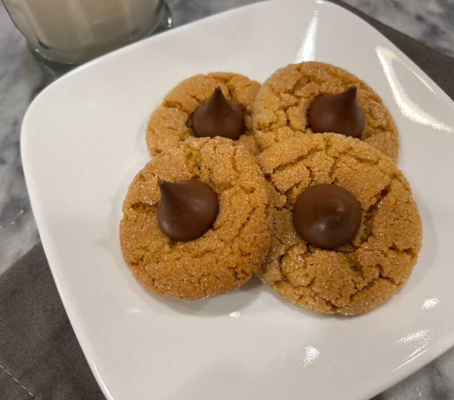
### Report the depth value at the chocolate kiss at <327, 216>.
Approx. 18.8 cm.

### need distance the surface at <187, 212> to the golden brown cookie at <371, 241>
Approx. 6.3 cm.

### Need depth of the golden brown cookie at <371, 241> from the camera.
Approx. 19.9 cm.

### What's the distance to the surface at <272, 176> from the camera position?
Approx. 20.4 cm.

